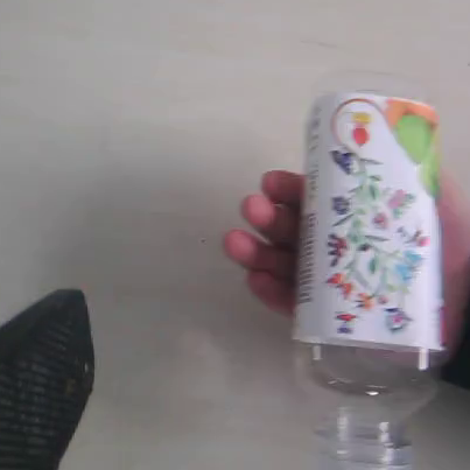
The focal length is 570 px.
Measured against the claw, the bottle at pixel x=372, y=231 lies right.
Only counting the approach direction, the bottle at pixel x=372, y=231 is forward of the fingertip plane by 0.10 m.
